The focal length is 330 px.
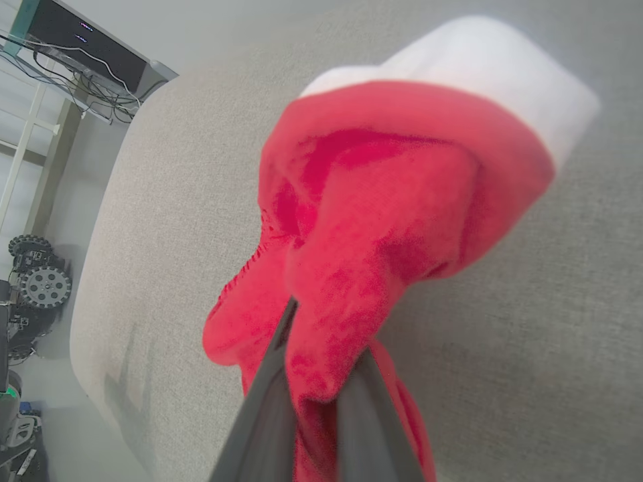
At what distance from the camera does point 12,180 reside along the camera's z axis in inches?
59.21

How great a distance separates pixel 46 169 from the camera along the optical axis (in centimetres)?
157.1

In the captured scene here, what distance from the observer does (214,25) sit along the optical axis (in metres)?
0.685

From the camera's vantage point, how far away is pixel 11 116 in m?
1.478

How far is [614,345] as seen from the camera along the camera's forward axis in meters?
0.127

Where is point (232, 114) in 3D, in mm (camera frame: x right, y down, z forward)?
(-97, -137, 353)

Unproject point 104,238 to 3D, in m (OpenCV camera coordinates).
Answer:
(-0.316, -0.003, 0.467)

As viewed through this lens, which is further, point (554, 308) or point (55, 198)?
point (55, 198)

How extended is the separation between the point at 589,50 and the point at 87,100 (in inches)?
66.33

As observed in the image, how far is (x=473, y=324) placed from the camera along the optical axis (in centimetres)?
15.6

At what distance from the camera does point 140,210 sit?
410mm

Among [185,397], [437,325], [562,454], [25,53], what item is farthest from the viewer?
[25,53]

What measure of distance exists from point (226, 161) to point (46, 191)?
1.805 metres

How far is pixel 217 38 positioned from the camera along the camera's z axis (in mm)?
725

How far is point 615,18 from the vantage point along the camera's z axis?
16.5 centimetres

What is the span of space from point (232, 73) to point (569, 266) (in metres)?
0.396

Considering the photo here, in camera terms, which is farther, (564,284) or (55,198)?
(55,198)

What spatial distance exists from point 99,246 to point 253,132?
325 millimetres

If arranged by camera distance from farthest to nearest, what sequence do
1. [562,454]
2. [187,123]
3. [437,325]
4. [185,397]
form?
[187,123] → [185,397] → [437,325] → [562,454]

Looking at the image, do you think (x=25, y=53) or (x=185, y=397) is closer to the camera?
(x=185, y=397)

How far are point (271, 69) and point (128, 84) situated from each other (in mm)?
1225

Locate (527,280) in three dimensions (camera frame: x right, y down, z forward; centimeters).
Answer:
(9.2, 1.8, 14.9)

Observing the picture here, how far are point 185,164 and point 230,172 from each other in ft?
0.318
